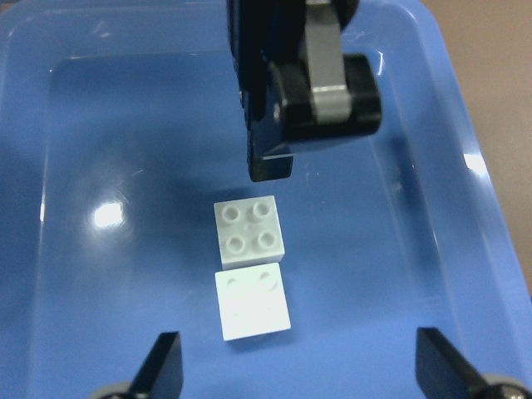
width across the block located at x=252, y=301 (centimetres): 3.2
